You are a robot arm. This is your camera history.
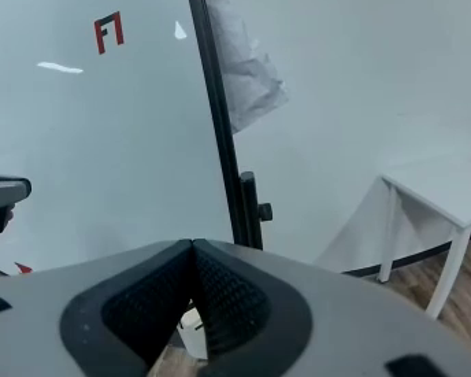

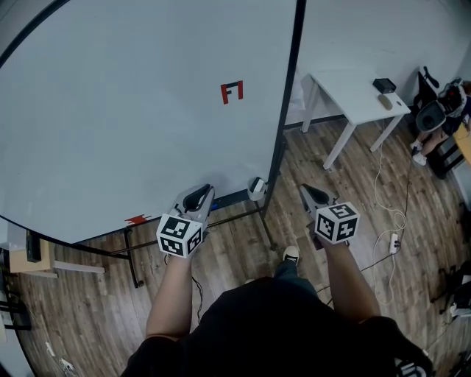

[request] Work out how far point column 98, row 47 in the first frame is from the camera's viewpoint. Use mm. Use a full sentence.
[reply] The distance from the camera to point column 98, row 47 in the first frame is 216 millimetres.
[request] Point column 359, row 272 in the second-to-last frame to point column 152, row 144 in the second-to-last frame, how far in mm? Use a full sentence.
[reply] The direct distance between point column 359, row 272 in the second-to-last frame and point column 152, row 144 in the second-to-last frame works out to 1699 millimetres.
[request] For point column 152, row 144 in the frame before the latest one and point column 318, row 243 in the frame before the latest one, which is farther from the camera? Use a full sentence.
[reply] In terms of distance to the camera, between point column 152, row 144 in the frame before the latest one and point column 318, row 243 in the frame before the latest one the larger belongs to point column 318, row 243 in the frame before the latest one.
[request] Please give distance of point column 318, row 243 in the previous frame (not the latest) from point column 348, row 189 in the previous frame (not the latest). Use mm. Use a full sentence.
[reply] A string stretched from point column 318, row 243 in the previous frame (not the latest) to point column 348, row 189 in the previous frame (not the latest) would measure 384 millimetres.
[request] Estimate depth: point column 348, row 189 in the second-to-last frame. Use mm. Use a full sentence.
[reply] Along the camera's viewing axis, point column 348, row 189 in the second-to-last frame is 1232 millimetres out.
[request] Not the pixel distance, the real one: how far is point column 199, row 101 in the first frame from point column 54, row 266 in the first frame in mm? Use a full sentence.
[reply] Taking depth into account, point column 199, row 101 in the first frame and point column 54, row 266 in the first frame are 531 millimetres apart.
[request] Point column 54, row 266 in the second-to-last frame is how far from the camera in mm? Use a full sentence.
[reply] From the look of it, point column 54, row 266 in the second-to-last frame is 393 millimetres from the camera.
